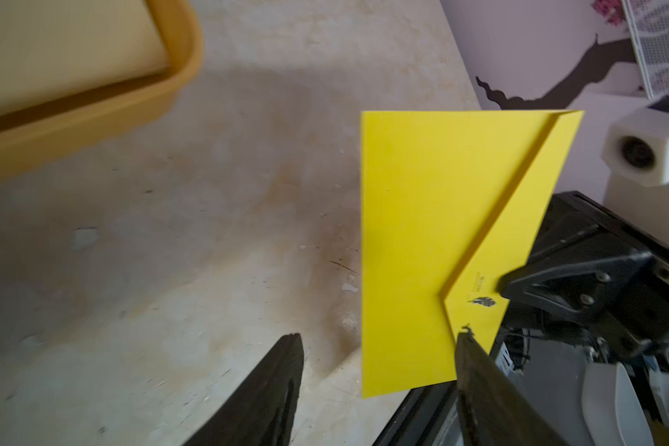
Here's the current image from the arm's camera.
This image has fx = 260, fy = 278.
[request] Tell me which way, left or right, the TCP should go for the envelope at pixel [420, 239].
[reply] Right
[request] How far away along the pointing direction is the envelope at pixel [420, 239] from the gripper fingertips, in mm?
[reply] ~57mm
